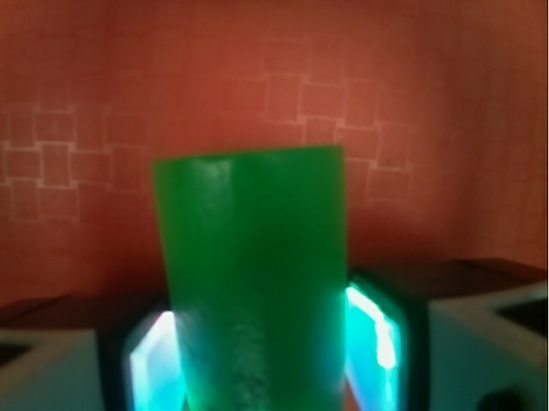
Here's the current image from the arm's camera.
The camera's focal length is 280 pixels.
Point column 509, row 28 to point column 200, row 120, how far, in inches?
3.1 in
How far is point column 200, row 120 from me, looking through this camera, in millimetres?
61 mm
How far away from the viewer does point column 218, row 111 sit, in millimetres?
61 mm
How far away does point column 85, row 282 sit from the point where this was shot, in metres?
0.067 m
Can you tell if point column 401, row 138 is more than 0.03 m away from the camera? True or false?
True
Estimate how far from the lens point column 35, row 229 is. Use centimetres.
6.4 cm
